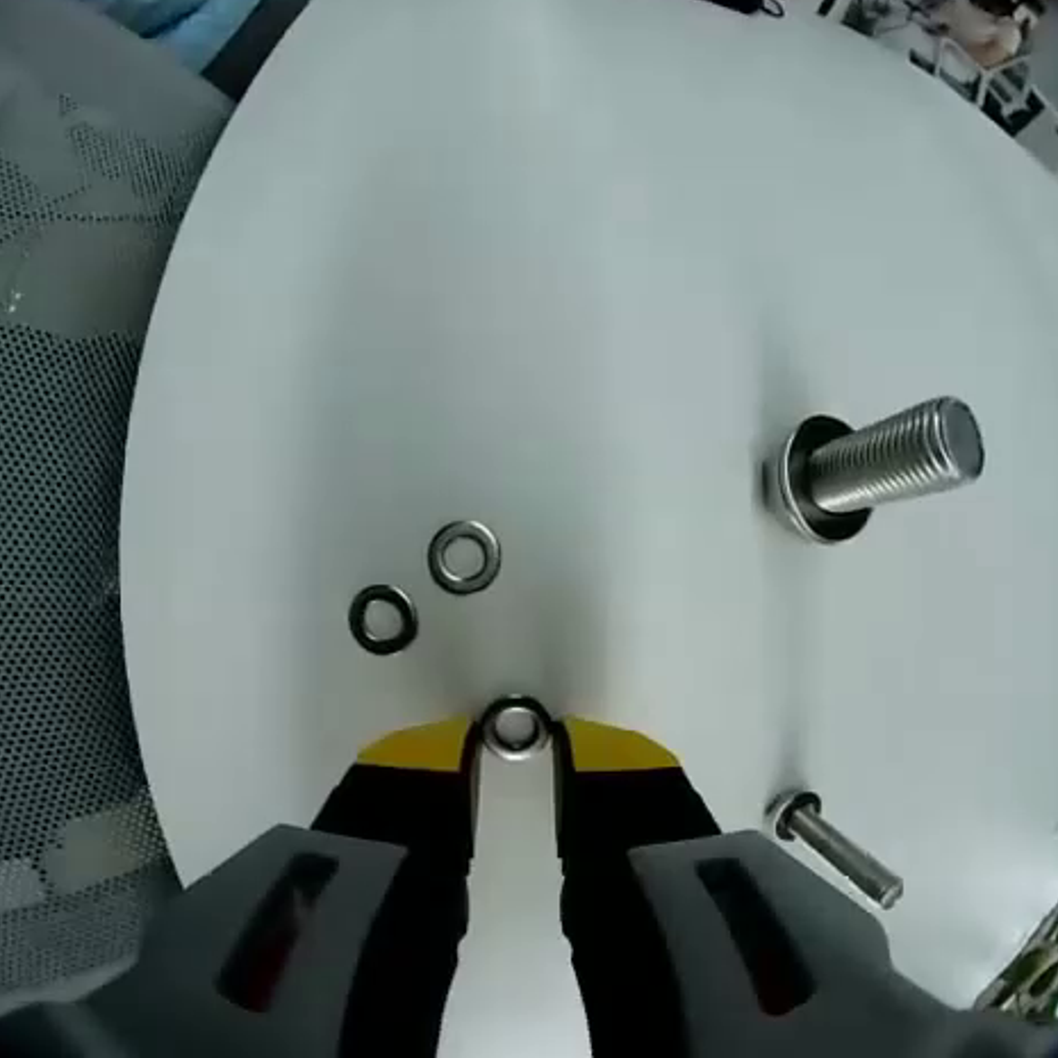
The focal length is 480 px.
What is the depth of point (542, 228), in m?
0.14
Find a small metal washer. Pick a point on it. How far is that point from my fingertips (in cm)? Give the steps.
Where the fingertips would meet: pixel (545, 704), depth ≈ 12.8 cm
Small metal washer: pixel (463, 529), depth ≈ 12.8 cm
Forward = object depth - fingertip depth = 12.8 - 12.8 = 0.0 cm
Right of the fingertips ≈ -2.3 cm
Down from the fingertips ≈ -5.0 cm
Straight-line distance = √(forward² + right² + down²) = √(0.0² + (-2.3)² + (-5.0)²) = 5.5 cm
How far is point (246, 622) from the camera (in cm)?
12.5
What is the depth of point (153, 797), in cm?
11.7
